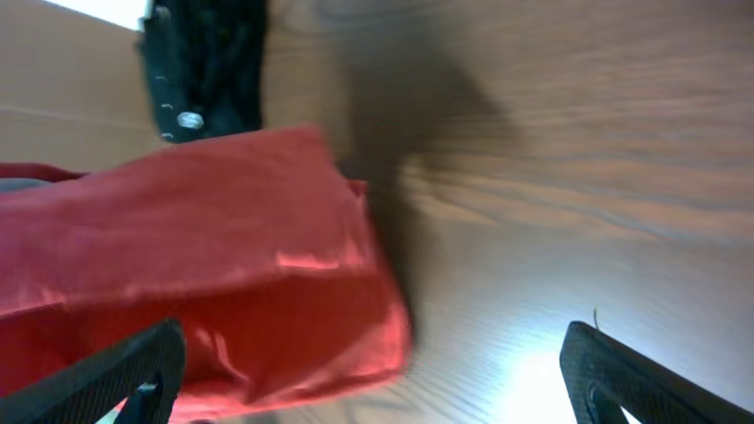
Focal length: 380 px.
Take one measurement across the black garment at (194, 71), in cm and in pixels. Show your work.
True size ≈ 17.5 cm
Endpoints: (145, 71), (260, 71)
Apparent size = 260 - 145 = 115 px
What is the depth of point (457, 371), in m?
0.327
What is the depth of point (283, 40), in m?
0.523
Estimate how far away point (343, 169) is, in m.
0.433
